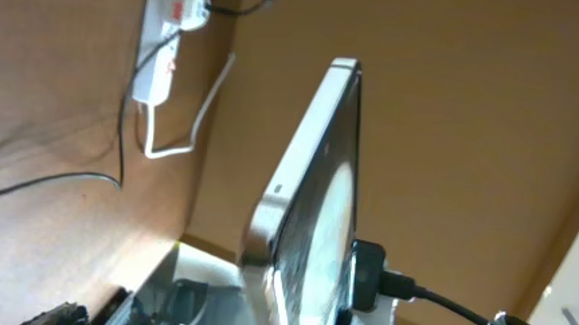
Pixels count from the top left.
Along the camera's viewing axis, the surface at (207, 233) is 104 cm out.
From the viewpoint of this photo, the surface at (423, 247) is 94 cm away.
The estimated distance from the surface at (141, 313) to the surface at (571, 265) is 248 cm.
